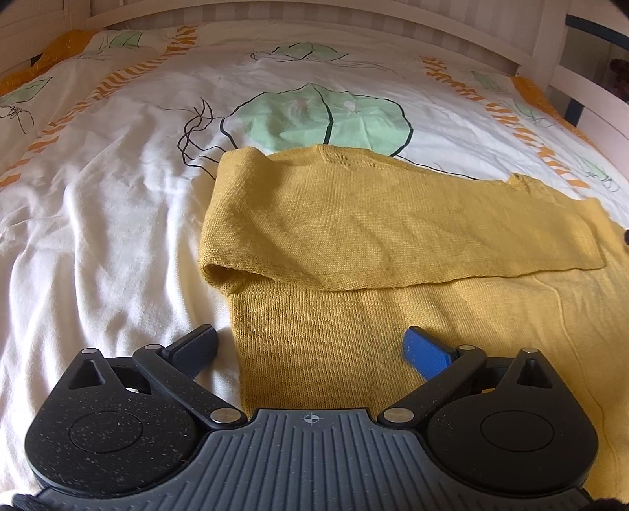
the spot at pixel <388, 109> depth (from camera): 0.34 metres.
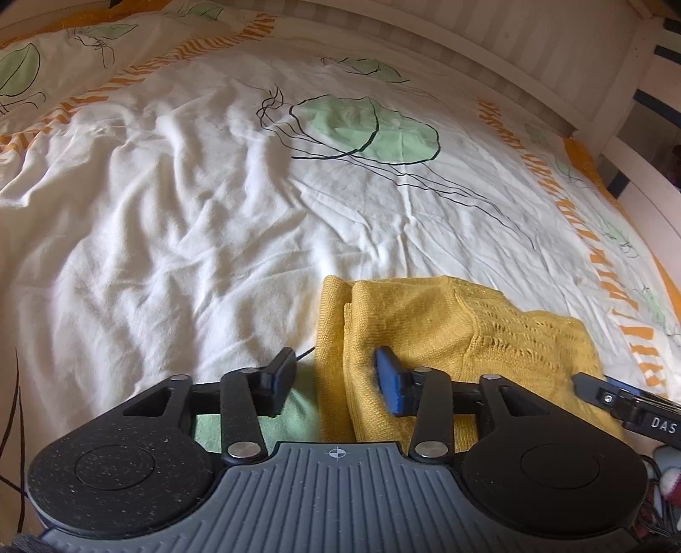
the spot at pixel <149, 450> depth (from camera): 0.05 metres.
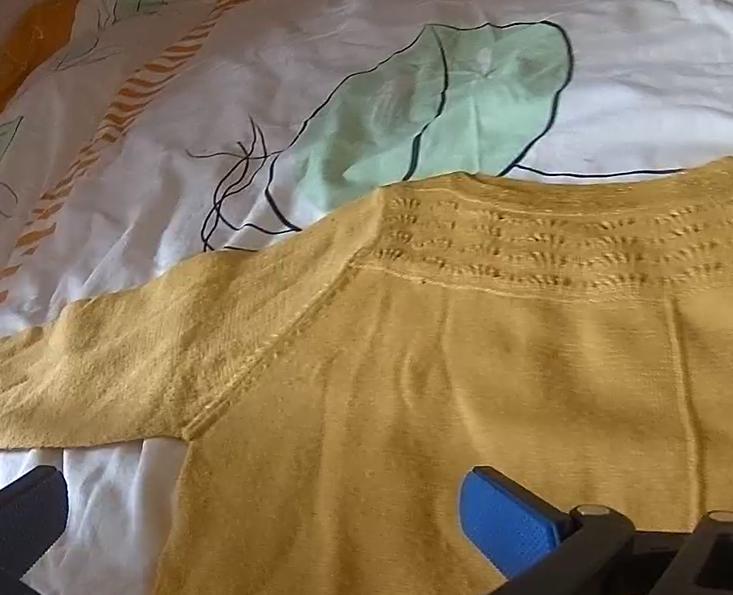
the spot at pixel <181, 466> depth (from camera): 0.25 metres.
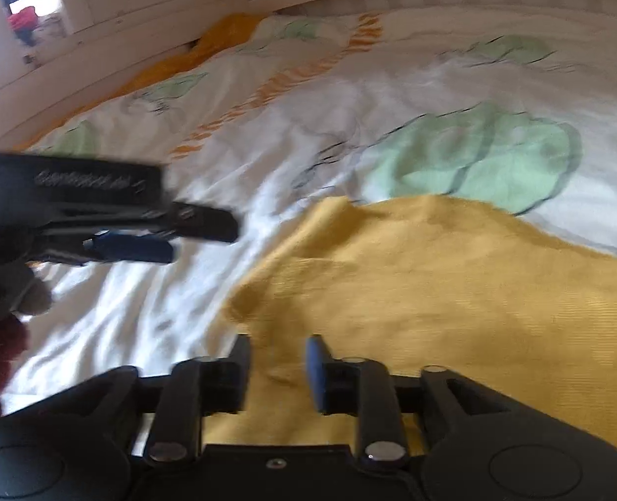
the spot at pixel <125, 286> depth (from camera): 0.27 metres.
